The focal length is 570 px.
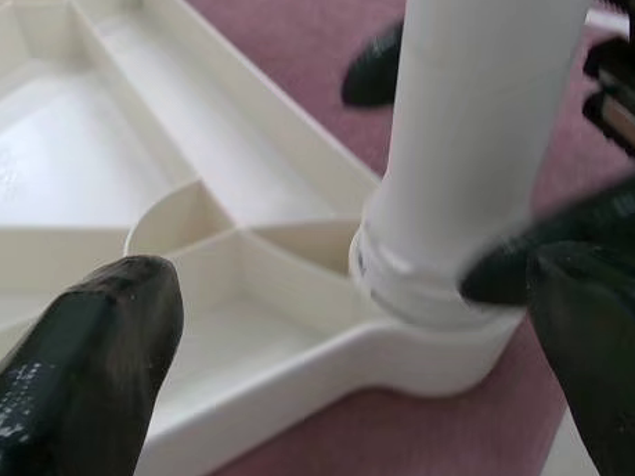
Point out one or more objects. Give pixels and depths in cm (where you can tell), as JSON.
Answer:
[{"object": "maroon mat", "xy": [277, 6], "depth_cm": 42.1}, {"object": "upturned tabletop", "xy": [71, 201]}, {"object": "white leg", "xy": [493, 90], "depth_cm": 12.3}]

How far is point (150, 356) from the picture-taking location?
86 mm

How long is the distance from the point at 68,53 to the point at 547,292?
341 millimetres

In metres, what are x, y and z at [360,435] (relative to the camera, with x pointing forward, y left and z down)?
(0.178, -0.013, 0.061)

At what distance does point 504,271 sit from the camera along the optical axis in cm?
11.7

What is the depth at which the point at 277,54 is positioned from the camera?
366 mm

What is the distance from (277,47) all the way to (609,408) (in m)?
0.34

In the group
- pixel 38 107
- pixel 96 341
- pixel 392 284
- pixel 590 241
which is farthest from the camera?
pixel 38 107

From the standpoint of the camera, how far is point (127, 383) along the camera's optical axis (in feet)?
0.25

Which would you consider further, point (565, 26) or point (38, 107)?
point (38, 107)

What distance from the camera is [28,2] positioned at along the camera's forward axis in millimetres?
332

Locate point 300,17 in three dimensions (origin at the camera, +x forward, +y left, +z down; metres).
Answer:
(0.405, 0.012, -0.162)

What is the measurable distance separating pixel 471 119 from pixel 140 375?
8.9cm

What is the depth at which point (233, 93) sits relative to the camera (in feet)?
1.00

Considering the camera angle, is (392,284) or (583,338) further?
(392,284)

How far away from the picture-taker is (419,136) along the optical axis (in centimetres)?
13.5

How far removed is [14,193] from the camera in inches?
10.33

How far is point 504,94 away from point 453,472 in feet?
0.36
